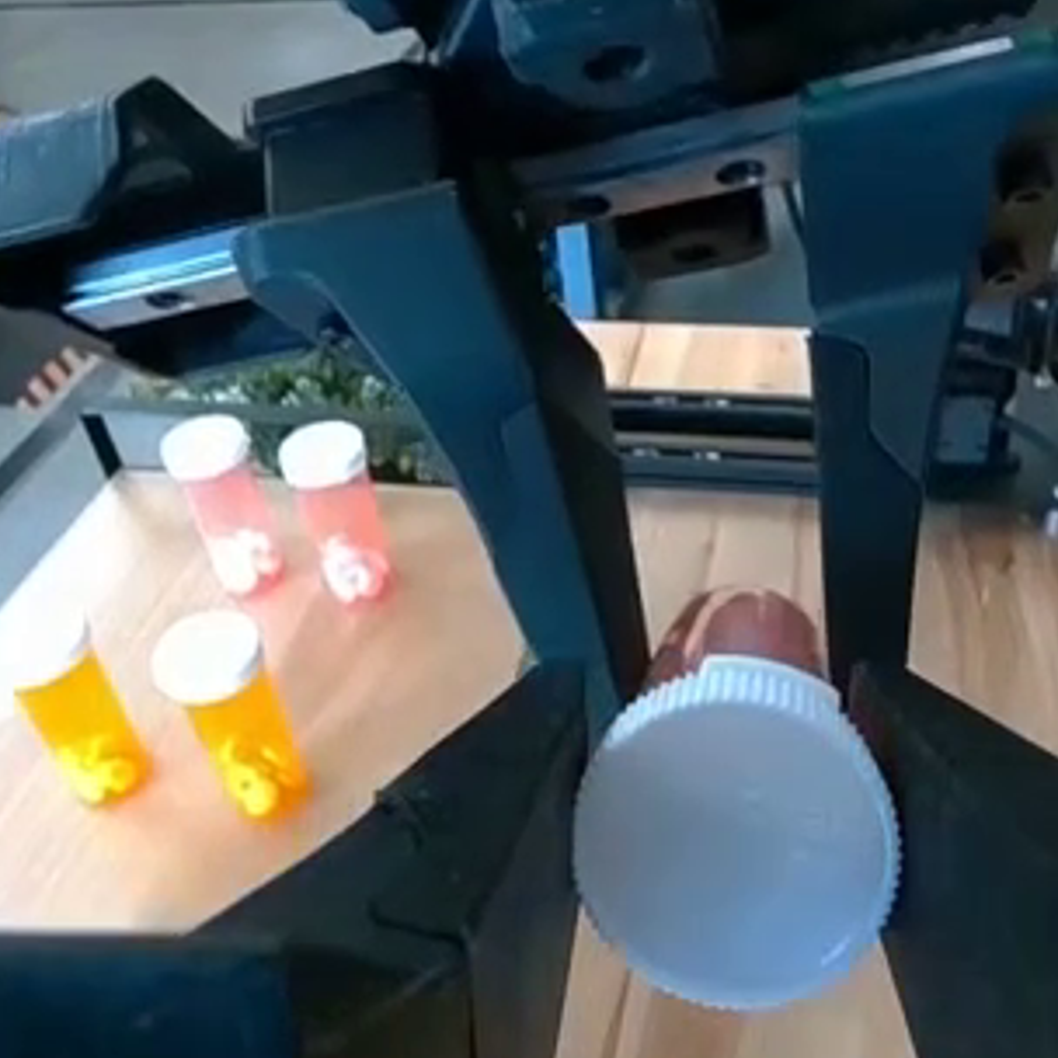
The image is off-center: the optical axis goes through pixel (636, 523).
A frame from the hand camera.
[request] xyz of the pink bottle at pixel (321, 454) relative to the camera, in m, axes x right, y down, z forward.
[reply] -0.100, -0.021, 0.360
